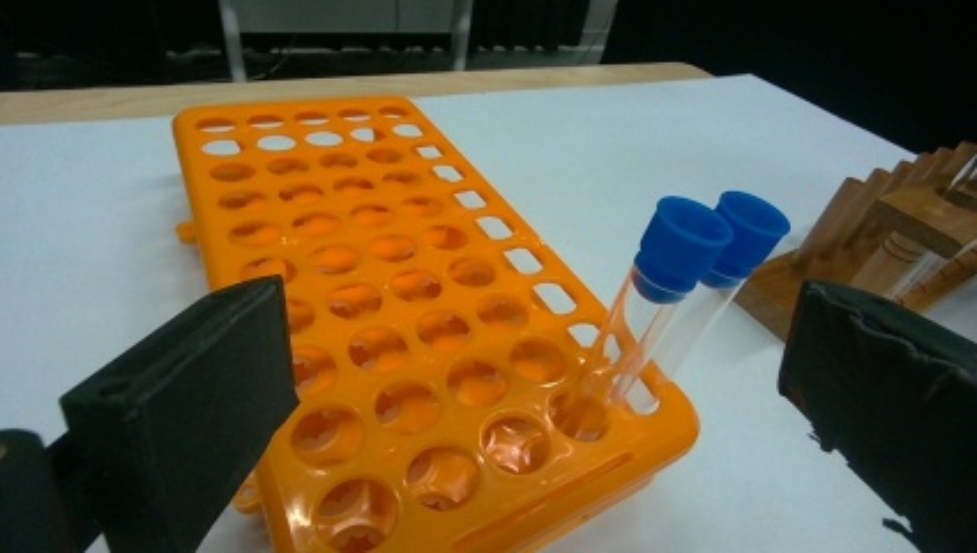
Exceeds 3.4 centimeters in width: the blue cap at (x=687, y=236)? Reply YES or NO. NO
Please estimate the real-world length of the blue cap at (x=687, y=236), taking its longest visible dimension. 2.2 centimeters
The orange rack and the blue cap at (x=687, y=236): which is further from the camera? the orange rack
